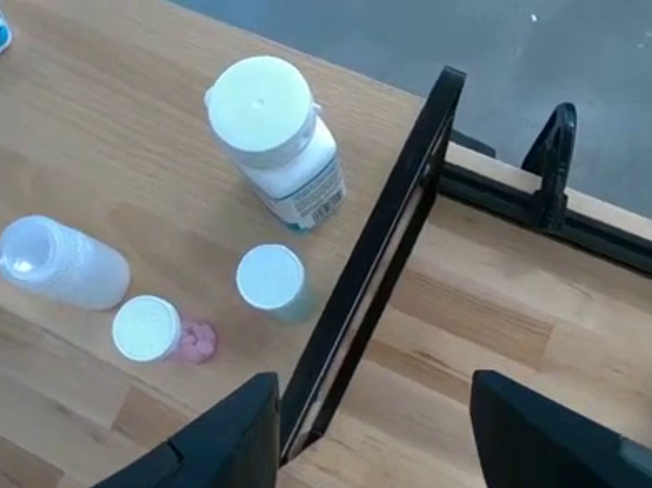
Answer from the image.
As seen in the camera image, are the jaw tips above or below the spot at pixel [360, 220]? Below
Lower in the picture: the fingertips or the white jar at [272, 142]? The fingertips
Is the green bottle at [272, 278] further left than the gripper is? Yes
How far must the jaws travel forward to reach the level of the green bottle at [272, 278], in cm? Approximately 10.5 cm
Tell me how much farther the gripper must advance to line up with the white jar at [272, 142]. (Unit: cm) Approximately 11.0 cm
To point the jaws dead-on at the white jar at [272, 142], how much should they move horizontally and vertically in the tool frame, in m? 0.033 m to the left and 0.041 m up
